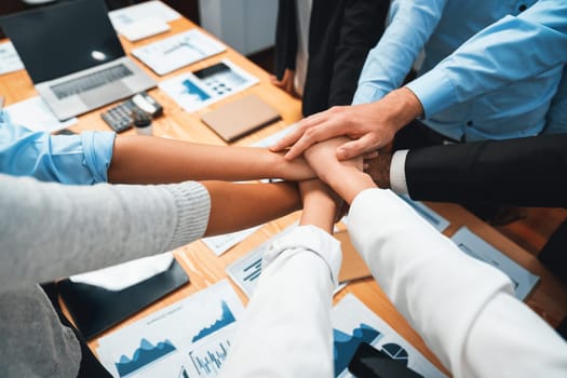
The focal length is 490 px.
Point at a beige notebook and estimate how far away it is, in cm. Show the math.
Position in the image: (240, 117)
Opposite edges: (204, 122), (275, 110)
Size in the image = √((275 − 204)² + (122 − 110)²) = 72 px
Actual size ≈ 20.4 cm
Distance = focal length × actual size / size in the image = 490 × 20.4 / 72 = 138.8 cm
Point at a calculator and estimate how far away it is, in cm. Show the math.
Position in the image: (129, 108)
Opposite edges: (105, 121), (157, 102)
Size in the image = √((157 − 105)² + (121 − 102)²) = 55 px
Actual size ≈ 15.6 cm
Distance = focal length × actual size / size in the image = 490 × 15.6 / 55 = 139.0 cm
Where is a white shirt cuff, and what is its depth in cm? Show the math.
Position in the image: (311, 245)
Opposite edges: (273, 242), (341, 254)
Size in the image = √((341 − 273)² + (254 − 242)²) = 69 px
Actual size ≈ 11.6 cm
Distance = focal length × actual size / size in the image = 490 × 11.6 / 69 = 82.4 cm
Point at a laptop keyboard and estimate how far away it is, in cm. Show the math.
Position in the image: (91, 81)
Opposite edges: (54, 92), (129, 69)
Size in the image = √((129 − 54)² + (92 − 69)²) = 78 px
Actual size ≈ 23.0 cm
Distance = focal length × actual size / size in the image = 490 × 23.0 / 78 = 144.5 cm
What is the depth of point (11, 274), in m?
0.61
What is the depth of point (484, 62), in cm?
109.0
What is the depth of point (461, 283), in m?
0.69
